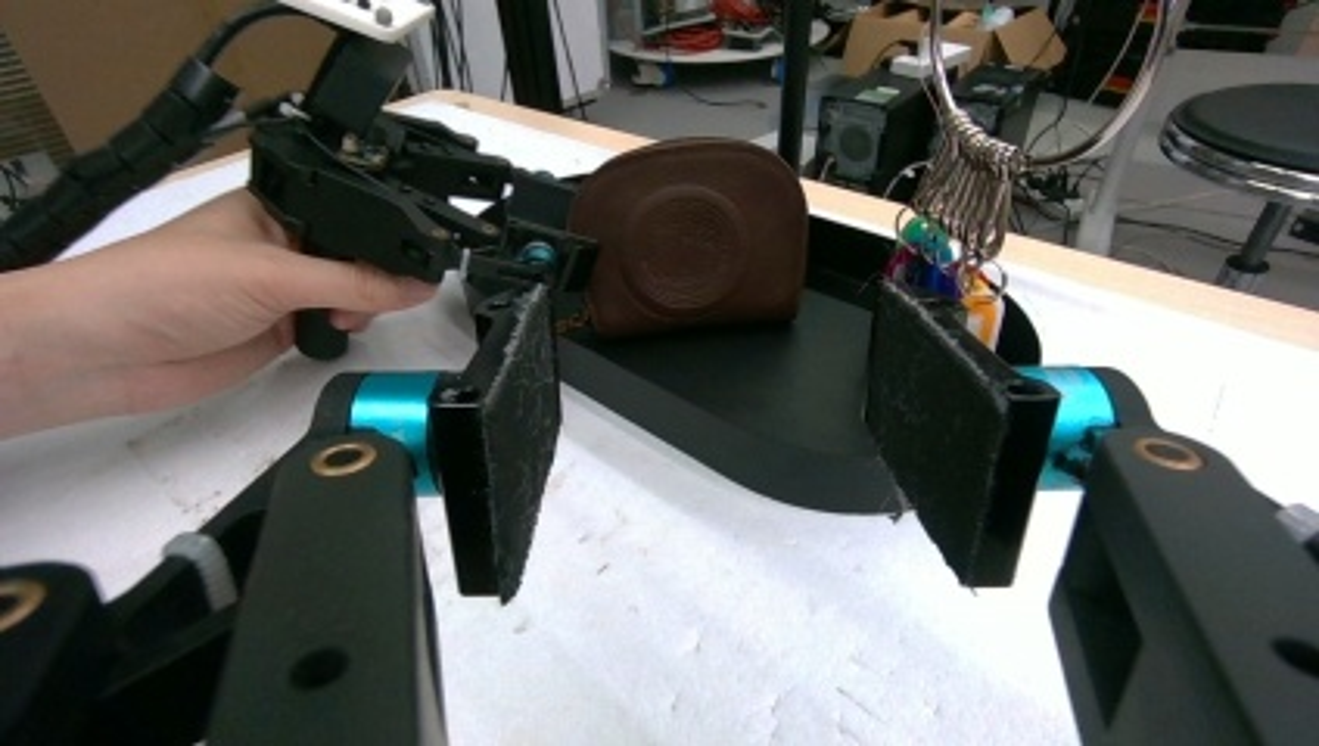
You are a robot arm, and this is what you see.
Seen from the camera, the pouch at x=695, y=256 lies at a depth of 12 inches.
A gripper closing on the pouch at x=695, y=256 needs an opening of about 4 inches.
